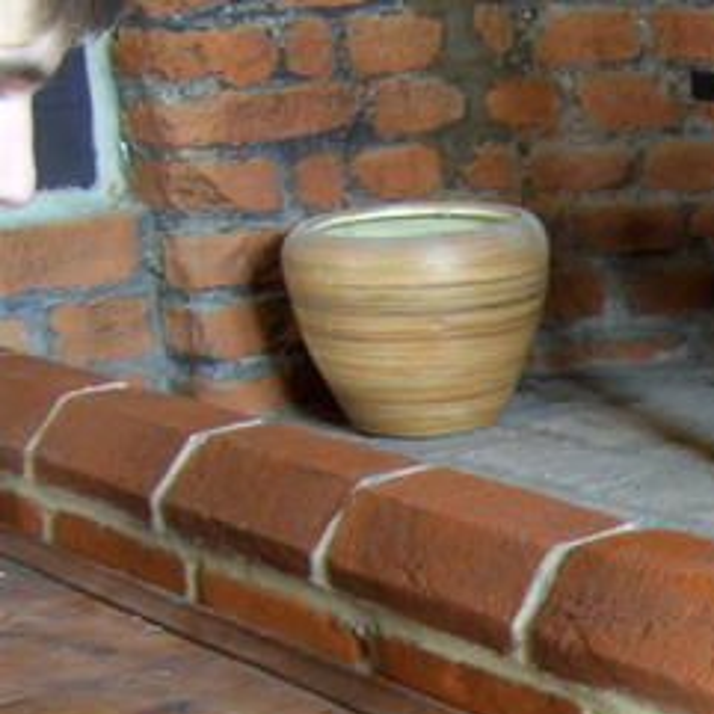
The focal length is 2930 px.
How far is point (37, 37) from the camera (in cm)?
125.5
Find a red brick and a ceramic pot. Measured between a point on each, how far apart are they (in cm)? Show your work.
Red brick: at (688, 623), depth ≈ 161.9 cm
Ceramic pot: at (419, 309), depth ≈ 250.7 cm
Gap in the image plane ≈ 35.1 cm
Depth gap = 250.7 − 161.9 = 88.8 cm
Total distance = √(gap in the image plane² + depth gap²) = √(35.1² + 88.8²) = 95.5 cm
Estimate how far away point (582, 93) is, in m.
2.79
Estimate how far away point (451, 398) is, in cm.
256.0
